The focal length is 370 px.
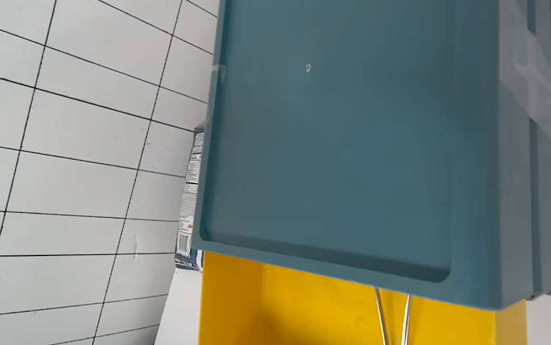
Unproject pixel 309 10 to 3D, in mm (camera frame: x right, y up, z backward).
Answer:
(20, 85, -204)

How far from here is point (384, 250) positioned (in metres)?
0.152

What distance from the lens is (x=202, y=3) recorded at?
630 millimetres

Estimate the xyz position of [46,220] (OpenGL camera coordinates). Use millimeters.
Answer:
(-333, -64, -554)

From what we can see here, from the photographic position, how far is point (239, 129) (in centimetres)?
23.4

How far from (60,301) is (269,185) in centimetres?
54.4

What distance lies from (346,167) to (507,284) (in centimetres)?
7.6

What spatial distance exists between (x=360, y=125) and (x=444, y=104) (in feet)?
0.127

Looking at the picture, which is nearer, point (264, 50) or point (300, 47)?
point (300, 47)

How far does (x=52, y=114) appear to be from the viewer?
1.721ft

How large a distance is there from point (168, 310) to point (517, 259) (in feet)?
2.092

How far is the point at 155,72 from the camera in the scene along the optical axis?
60.6 centimetres

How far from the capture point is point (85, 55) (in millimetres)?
533

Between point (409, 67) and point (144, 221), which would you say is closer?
point (409, 67)

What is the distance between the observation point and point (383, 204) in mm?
154

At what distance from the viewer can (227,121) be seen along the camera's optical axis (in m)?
0.245

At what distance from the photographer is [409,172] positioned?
147mm

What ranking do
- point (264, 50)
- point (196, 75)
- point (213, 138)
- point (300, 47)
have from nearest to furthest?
point (300, 47) < point (264, 50) < point (213, 138) < point (196, 75)

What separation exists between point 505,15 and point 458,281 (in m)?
0.098

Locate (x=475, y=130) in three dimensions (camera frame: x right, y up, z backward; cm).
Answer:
(7.5, 1.5, -13.2)

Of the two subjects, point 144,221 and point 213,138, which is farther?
point 144,221

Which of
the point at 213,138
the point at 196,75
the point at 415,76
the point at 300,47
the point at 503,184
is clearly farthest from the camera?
the point at 196,75

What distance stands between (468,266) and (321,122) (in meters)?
0.093
